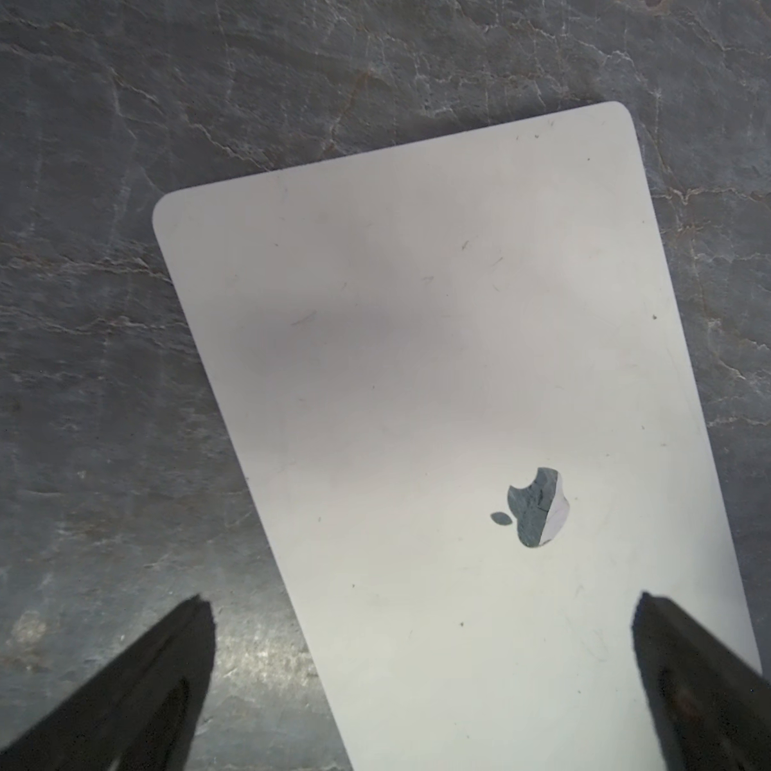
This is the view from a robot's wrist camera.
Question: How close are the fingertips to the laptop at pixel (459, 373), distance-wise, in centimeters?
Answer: 11.0

